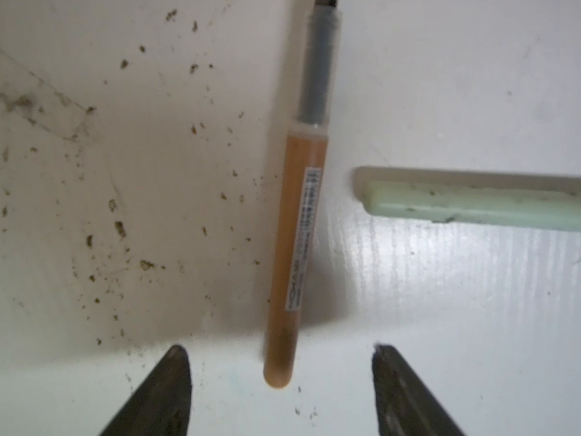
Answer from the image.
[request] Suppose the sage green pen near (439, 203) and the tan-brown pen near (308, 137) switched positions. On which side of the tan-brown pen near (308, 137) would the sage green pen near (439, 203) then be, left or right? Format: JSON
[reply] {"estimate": "left"}
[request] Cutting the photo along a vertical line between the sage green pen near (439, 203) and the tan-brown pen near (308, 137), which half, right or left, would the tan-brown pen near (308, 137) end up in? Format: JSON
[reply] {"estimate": "left"}
